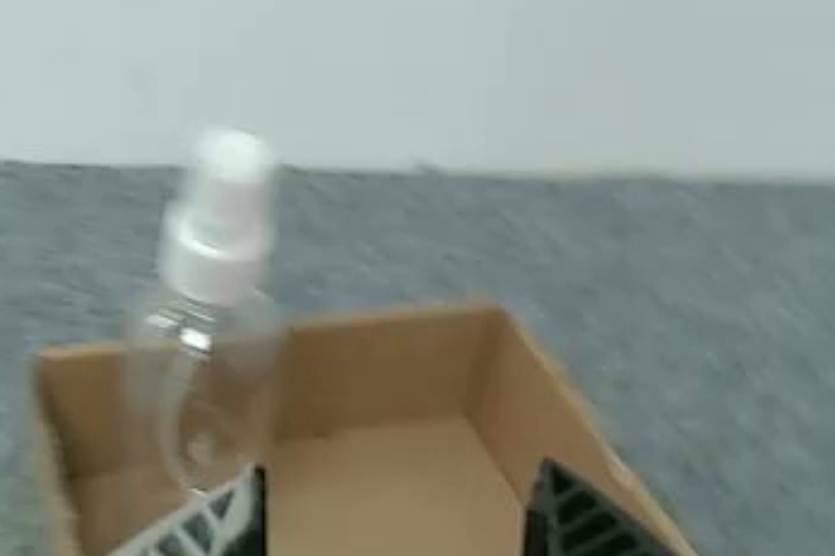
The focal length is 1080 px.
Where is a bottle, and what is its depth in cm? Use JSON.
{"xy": [205, 330], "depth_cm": 27.7}
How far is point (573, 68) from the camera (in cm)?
52.7
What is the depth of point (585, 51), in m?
0.523
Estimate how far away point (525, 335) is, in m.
0.382
